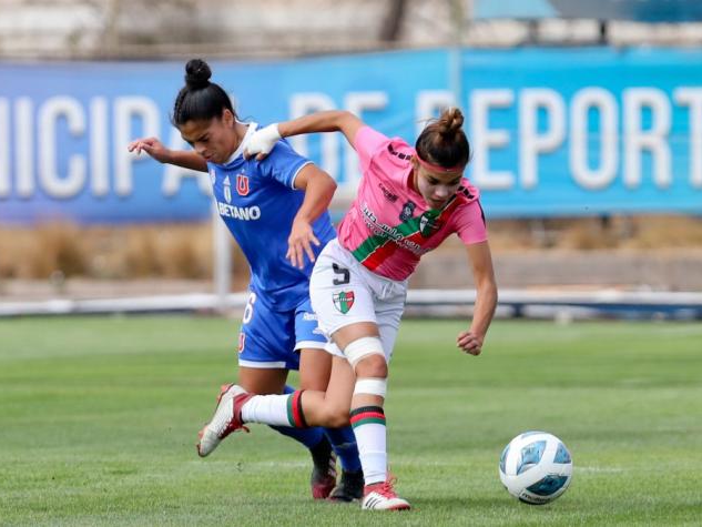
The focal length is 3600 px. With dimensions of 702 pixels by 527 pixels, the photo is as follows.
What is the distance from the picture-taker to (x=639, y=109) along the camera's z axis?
54955 millimetres

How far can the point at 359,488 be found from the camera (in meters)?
17.5

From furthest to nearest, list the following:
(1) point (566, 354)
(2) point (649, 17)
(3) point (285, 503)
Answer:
(2) point (649, 17), (1) point (566, 354), (3) point (285, 503)

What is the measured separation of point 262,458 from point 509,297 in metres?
33.5

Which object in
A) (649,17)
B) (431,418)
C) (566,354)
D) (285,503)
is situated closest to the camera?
(285,503)

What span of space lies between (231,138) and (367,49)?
4170 cm

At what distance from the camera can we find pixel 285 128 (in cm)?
1677

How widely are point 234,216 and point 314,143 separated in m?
38.1

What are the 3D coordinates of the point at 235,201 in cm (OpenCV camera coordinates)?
(-57, -30, 1767)

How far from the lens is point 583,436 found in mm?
23933

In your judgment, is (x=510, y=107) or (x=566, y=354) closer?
(x=566, y=354)

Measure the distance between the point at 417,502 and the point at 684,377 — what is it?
17659 mm

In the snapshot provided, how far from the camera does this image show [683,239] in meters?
60.4

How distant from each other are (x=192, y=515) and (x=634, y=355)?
24.4m

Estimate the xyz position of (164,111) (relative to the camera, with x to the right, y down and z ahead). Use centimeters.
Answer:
(-300, -245, 5810)

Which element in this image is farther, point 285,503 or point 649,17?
point 649,17

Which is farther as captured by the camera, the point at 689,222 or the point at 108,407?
the point at 689,222

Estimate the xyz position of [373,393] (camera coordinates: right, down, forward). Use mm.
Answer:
(98, 575, 15969)

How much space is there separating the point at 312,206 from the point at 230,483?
2568mm

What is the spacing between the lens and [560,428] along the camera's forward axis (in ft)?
81.8

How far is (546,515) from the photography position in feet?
51.0

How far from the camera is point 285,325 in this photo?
18017mm

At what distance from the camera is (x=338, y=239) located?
55.4ft
